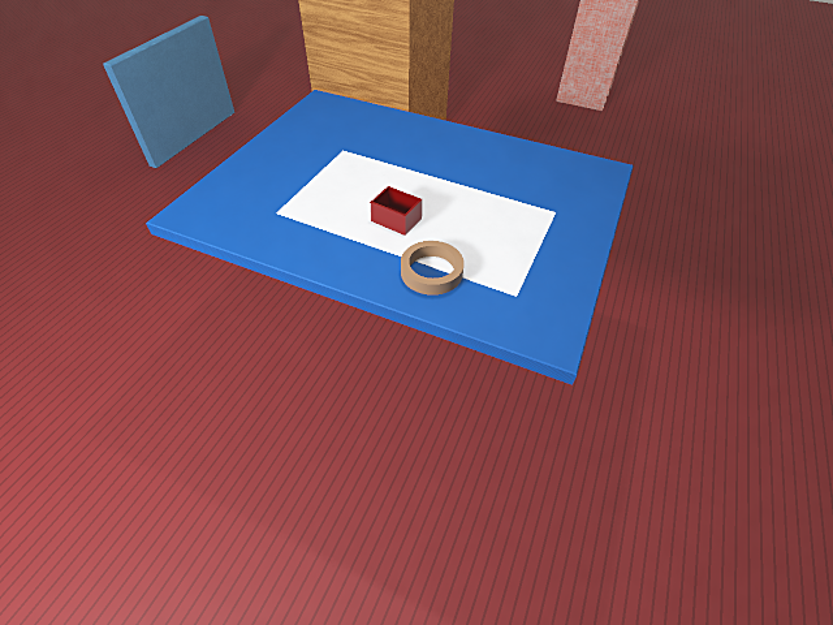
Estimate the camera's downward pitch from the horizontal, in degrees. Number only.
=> 50
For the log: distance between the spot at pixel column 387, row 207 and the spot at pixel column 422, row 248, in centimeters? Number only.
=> 10.2
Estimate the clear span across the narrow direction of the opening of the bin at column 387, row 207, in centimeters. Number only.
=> 5.0
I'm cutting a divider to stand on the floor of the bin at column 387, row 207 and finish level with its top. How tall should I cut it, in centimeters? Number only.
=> 4.0
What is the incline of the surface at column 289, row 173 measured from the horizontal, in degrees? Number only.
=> 0
